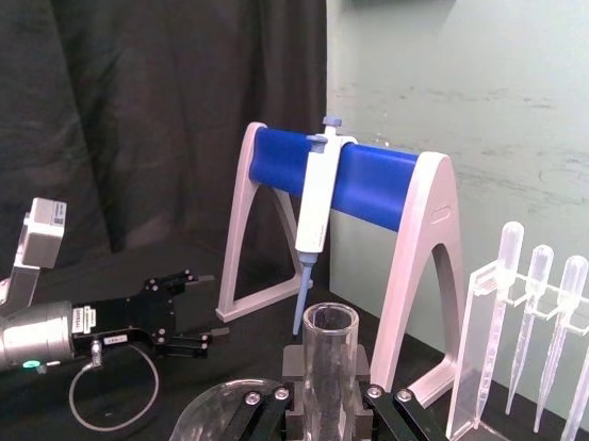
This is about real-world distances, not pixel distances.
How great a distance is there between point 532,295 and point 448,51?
1.817ft

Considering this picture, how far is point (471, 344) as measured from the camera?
0.362 m

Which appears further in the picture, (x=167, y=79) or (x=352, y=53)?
(x=352, y=53)

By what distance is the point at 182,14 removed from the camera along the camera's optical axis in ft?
2.549

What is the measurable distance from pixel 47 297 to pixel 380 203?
595mm

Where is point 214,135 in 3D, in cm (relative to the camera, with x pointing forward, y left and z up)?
(89.0, 16.9, 18.0)

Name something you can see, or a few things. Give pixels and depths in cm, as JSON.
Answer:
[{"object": "tube", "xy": [330, 352], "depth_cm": 13.4}]

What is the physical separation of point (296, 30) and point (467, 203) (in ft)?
1.572

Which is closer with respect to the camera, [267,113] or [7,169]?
[7,169]

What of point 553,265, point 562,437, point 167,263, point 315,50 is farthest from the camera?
point 315,50

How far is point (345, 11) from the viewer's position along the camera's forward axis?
0.872 meters

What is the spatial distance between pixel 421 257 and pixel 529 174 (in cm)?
43.2

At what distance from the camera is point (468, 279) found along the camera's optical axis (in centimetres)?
82.1

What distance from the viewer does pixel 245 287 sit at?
0.709 metres

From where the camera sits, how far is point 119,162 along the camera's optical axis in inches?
31.56

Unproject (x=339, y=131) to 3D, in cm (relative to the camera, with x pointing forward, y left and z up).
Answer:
(97.9, -10.4, 20.7)

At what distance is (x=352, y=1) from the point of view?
855mm

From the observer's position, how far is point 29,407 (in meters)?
0.464
